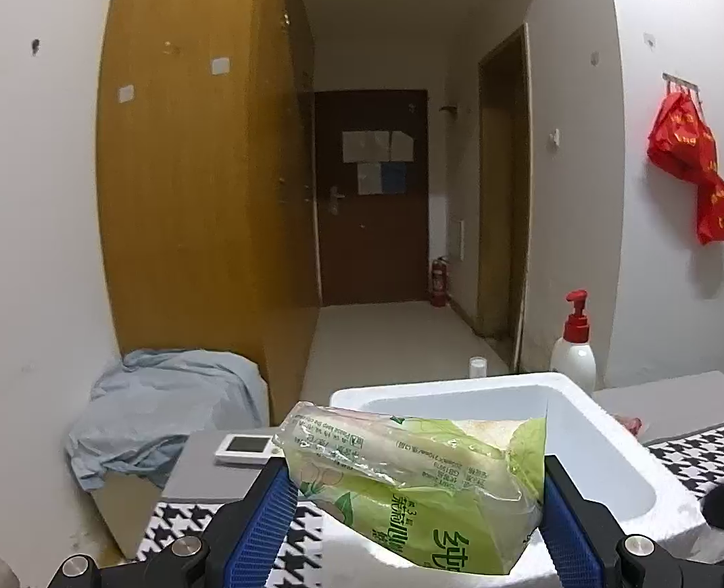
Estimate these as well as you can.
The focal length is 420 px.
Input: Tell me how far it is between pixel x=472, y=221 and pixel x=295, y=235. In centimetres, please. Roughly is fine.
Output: 137
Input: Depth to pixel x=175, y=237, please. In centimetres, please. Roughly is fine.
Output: 132
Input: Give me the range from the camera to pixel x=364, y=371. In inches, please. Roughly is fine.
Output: 100
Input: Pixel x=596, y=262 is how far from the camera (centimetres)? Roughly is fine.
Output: 145
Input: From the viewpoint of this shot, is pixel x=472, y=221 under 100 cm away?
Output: no
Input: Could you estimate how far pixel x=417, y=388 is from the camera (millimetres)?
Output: 280
